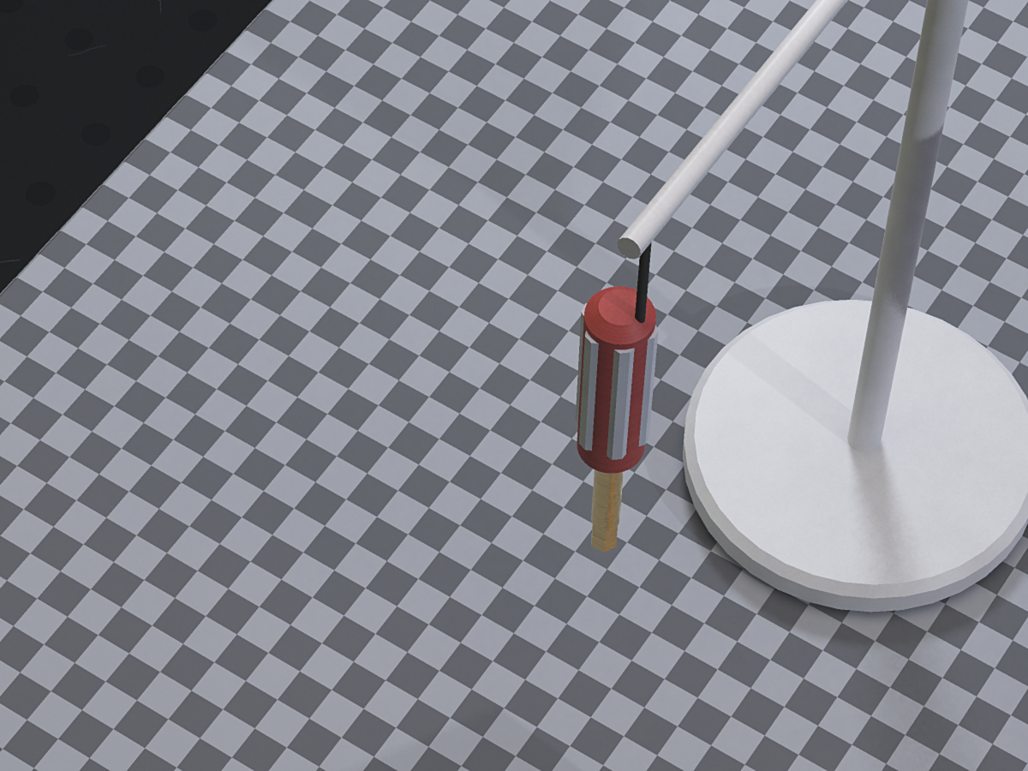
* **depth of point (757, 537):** 38 in.
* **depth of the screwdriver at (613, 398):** 28 in.
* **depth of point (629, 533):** 39 in.
